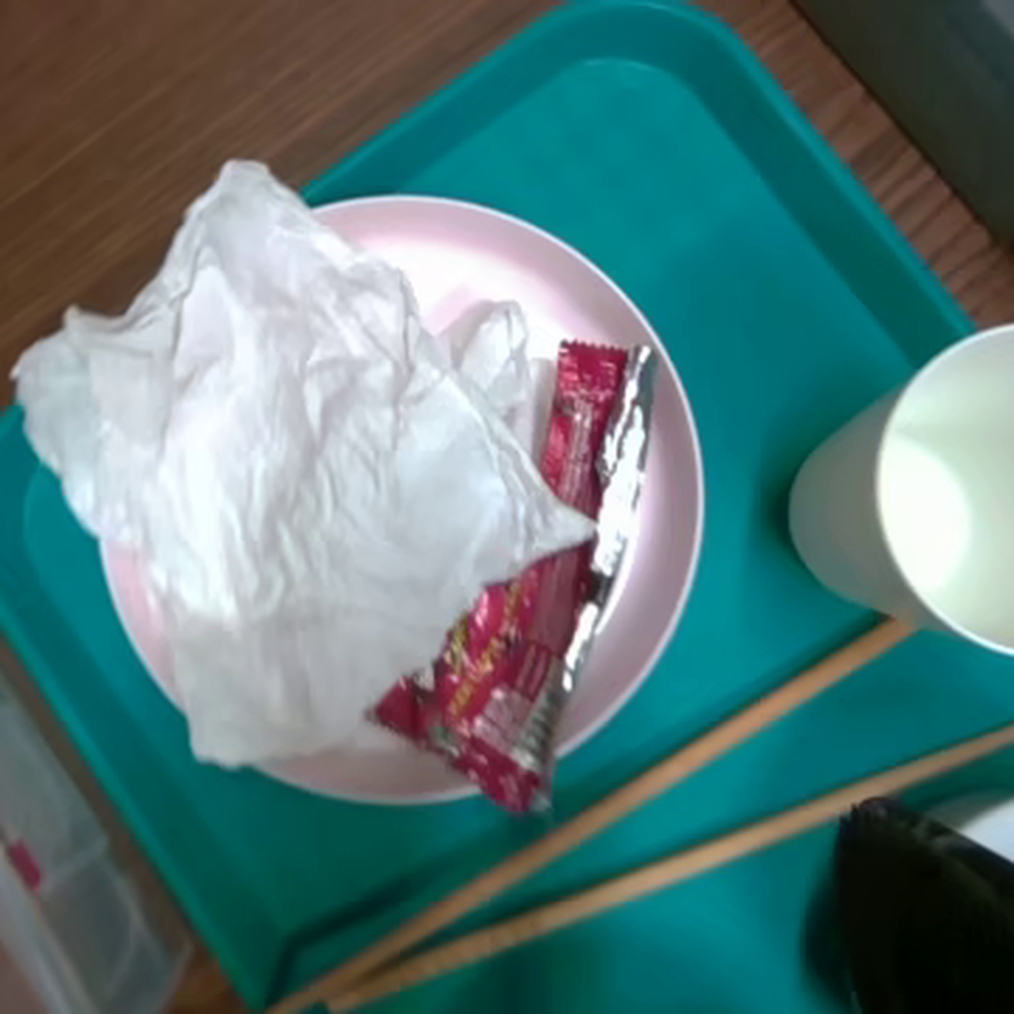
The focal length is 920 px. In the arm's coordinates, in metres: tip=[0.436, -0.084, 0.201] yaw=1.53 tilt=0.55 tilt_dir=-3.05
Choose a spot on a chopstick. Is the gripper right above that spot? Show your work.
Chopstick: at (809, 815)
Spot straight below the gripper: (444, 673)
Error right in the picture ≈ 0.113 m
Error up in the picture ≈ -0.042 m
Picture right, in the arm's axes = (cos(yaw), sin(yaw)) = (cos(1.53), sin(1.53)) = (0.041, 0.999)
Picture up, in the arm's axes = (-sin(yaw), cos(yaw)) = (-0.999, 0.041)
Move = error right × picture right + error up × picture up = 0.113 × (0.041, 0.999) + (-0.042) × (-0.999, 0.041) = (0.047, 0.111) m
Target = tip + move = (0.436, -0.084) + (0.047, 0.111) = (0.483, 0.027) m
Length of the move = √(0.047² + 0.111²) = 0.121 m
Lined up (within 0.02 m)? 0.121 ≥ 0.02, so no
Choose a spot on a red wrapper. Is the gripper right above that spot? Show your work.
Red wrapper: at (471, 708)
Spot straight below the gripper: (444, 673)
Error right in the picture ≈ 0.008 m
Error up in the picture ≈ -0.010 m
Picture right, in the arm's axes = (cos(yaw), sin(yaw)) = (cos(1.53), sin(1.53)) = (0.041, 0.999)
Picture up, in the arm's axes = (-sin(yaw), cos(yaw)) = (-0.999, 0.041)
Move = error right × picture right + error up × picture up = 0.008 × (0.041, 0.999) + (-0.010) × (-0.999, 0.041) = (0.010, 0.008) m
Target = tip + move = (0.436, -0.084) + (0.010, 0.008) = (0.446, -0.076) m
Length of the move = √(0.010² + 0.008²) = 0.013 m
Lined up (within 0.02 m)? 0.013 < 0.02, so yes
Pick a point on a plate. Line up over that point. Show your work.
Plate: at (471, 254)
Spot straight below the gripper: (444, 673)
Error right in the picture ≈ 0.008 m
Error up in the picture ≈ 0.132 m
Picture right, in the arm's axes = (cos(yaw), sin(yaw)) = (cos(1.53), sin(1.53)) = (0.041, 0.999)
Picture up, in the arm's axes = (-sin(yaw), cos(yaw)) = (-0.999, 0.041)
Move = error right × picture right + error up × picture up = 0.008 × (0.041, 0.999) + 0.132 × (-0.999, 0.041) = (-0.132, 0.013) m
Target = tip + move = (0.436, -0.084) + (-0.132, 0.013) = (0.304, -0.071) m
Length of the move = √((-0.132)² + 0.013²) = 0.133 m
Lined up already (within 0.02 m)? 0.133 ≥ 0.02, so no
